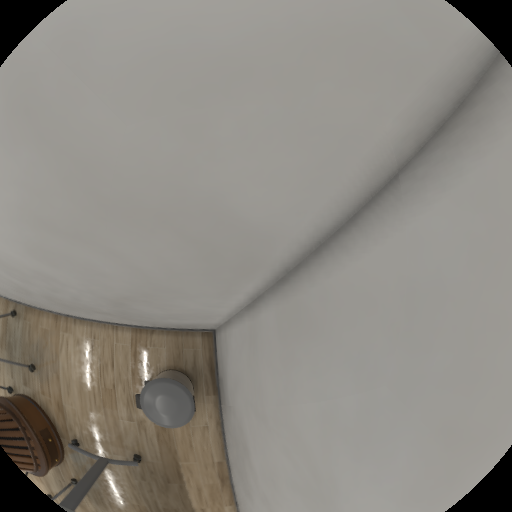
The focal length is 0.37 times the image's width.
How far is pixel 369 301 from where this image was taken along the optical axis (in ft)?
0.481

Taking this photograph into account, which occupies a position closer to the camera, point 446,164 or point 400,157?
point 446,164

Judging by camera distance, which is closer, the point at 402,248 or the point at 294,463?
the point at 402,248

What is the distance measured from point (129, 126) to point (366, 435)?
304 millimetres

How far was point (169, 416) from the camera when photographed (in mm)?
542

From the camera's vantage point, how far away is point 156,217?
150mm

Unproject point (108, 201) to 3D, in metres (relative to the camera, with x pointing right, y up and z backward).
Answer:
(-0.121, 0.045, -0.121)

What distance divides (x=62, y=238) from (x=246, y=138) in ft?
0.783

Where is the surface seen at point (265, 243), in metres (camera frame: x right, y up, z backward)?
(0.010, 0.014, -0.210)

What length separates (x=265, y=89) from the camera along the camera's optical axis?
0.229 ft

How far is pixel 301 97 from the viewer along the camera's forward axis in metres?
0.074

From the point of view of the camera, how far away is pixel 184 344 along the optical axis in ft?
3.408

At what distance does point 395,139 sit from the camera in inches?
3.57

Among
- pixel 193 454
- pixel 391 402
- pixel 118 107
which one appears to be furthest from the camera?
pixel 193 454

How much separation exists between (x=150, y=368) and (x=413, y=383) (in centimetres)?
125.0

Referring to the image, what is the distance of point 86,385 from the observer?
66.2 cm

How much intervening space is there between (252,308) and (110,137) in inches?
16.99

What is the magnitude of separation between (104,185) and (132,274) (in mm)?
189

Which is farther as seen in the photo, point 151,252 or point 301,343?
point 301,343

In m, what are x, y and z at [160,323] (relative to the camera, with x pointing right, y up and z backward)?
(-0.455, -0.322, -0.798)

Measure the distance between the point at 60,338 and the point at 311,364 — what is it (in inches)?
59.88

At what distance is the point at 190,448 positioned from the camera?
70.7 centimetres

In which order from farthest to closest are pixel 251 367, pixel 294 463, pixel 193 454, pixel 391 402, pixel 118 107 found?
pixel 193 454
pixel 251 367
pixel 294 463
pixel 391 402
pixel 118 107
